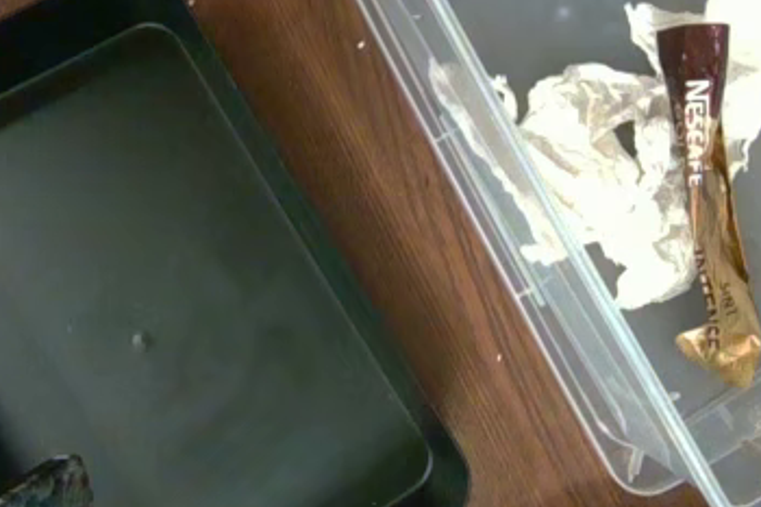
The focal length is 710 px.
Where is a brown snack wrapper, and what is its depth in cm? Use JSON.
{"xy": [709, 194], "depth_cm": 33.1}
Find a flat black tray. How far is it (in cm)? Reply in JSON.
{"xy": [138, 327], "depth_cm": 31.4}
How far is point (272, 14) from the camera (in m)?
0.335
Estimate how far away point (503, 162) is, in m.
0.297
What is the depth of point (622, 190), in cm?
32.7
